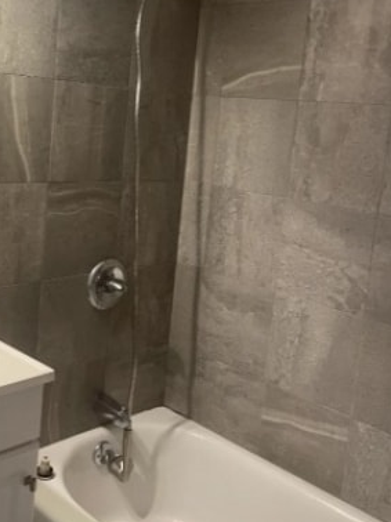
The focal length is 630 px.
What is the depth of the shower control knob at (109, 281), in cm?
215.6
